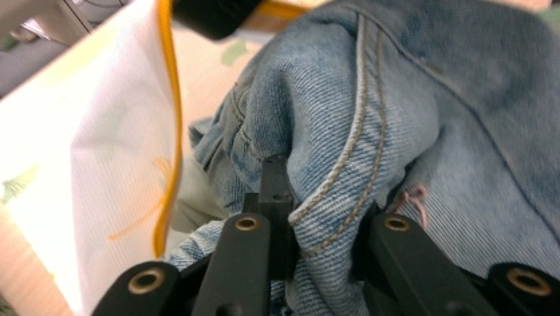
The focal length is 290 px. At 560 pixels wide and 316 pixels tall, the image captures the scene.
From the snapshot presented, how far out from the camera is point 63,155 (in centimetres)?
30.3

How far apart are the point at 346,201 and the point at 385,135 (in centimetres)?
2.0

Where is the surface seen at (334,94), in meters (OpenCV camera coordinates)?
(0.015, -0.018, 0.080)

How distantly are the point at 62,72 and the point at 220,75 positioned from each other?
0.762ft

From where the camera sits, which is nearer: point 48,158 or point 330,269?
point 330,269

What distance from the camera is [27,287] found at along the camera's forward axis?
230 mm

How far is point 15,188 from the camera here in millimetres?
289

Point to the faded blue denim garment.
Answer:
(411, 125)

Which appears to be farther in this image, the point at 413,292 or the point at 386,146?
the point at 386,146

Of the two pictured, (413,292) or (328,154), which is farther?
(328,154)

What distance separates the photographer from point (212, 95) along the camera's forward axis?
31.7cm

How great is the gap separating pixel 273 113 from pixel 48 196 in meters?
0.29

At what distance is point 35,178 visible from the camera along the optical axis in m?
0.29

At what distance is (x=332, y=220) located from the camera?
0.07 metres

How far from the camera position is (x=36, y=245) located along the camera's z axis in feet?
0.82

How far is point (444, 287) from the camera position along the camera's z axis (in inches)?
2.01

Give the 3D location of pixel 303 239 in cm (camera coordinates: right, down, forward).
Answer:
(0.6, 2.0, 7.2)
